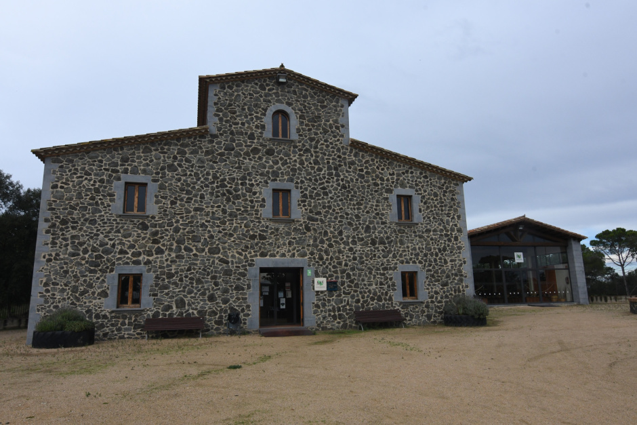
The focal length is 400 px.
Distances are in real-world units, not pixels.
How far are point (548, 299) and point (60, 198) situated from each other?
22.0 meters

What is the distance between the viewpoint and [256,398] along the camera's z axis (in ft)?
18.0

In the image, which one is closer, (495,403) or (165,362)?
(495,403)

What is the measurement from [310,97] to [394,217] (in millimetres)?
5170

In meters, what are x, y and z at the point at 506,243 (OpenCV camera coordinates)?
(9.57, 1.59, 20.58)

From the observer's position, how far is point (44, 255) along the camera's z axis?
1116cm

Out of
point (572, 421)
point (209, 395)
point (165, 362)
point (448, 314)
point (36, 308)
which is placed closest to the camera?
point (572, 421)

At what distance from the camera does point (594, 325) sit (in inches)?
471

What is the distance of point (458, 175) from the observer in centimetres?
1533

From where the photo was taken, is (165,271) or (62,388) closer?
(62,388)

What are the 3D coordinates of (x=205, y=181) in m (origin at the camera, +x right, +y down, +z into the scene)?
(-3.51, -0.97, 12.59)

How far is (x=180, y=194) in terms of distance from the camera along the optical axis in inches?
485

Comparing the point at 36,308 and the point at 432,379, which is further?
the point at 36,308

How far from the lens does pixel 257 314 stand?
485 inches

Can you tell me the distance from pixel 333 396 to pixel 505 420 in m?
2.17

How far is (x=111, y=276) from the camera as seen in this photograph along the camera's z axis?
11.5m

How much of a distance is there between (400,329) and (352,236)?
134 inches

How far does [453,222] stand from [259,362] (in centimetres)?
968

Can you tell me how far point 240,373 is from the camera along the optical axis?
7.02m

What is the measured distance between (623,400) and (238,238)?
9.86 m

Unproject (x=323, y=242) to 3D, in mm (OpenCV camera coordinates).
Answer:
(167, 982, 13328)

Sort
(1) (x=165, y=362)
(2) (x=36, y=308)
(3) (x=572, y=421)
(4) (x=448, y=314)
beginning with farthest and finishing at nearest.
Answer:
1. (4) (x=448, y=314)
2. (2) (x=36, y=308)
3. (1) (x=165, y=362)
4. (3) (x=572, y=421)

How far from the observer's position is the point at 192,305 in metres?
11.9
